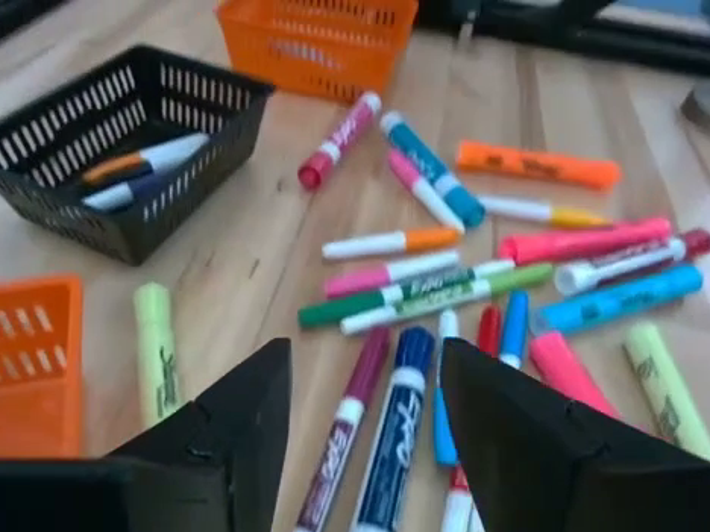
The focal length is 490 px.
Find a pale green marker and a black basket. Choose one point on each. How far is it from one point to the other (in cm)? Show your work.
Pale green marker: pixel (683, 431), depth ≈ 22.2 cm
Black basket: pixel (155, 97), depth ≈ 35.9 cm
Gap across the image ≈ 35.2 cm
Depth gap = 35.9 − 22.2 = 13.7 cm
Distance = √(gap across the image² + depth gap²) = √(35.2² + 13.7²) = 37.8 cm
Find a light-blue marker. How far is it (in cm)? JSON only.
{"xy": [404, 138], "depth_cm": 36.2}
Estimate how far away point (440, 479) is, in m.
0.212
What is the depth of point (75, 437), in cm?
15.7
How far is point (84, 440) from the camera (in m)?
0.211
